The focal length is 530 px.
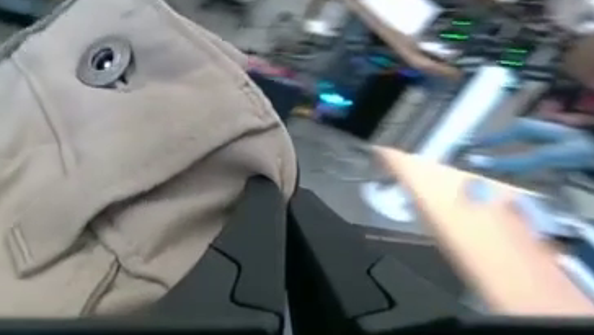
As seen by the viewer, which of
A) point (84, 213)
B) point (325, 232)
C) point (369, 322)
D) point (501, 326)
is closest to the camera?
point (501, 326)

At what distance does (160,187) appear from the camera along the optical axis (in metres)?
0.115

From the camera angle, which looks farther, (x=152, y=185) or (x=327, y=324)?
(x=152, y=185)

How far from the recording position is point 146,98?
0.397 ft

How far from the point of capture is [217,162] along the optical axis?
113 millimetres

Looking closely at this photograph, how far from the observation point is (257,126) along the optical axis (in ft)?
0.365

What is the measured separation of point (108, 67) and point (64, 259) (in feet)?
0.155

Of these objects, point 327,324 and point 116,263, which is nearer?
point 327,324

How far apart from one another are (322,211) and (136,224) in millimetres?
45

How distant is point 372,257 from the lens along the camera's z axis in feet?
0.244

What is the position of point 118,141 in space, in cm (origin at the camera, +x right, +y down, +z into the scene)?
(-4.1, -0.6, 11.8)

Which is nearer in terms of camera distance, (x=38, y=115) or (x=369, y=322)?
(x=369, y=322)

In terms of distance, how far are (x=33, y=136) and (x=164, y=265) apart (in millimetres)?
49

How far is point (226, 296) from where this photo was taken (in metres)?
0.062

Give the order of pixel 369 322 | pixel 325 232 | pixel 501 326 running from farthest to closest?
pixel 325 232 → pixel 369 322 → pixel 501 326

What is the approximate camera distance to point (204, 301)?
0.061m

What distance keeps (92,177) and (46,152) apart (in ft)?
0.056

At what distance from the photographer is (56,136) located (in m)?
0.123

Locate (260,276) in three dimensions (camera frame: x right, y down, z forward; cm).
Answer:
(-0.5, 1.4, 6.7)

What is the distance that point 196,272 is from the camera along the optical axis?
6.7cm

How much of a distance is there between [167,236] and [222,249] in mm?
41

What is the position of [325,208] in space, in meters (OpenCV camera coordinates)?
(0.004, 0.007, 0.092)
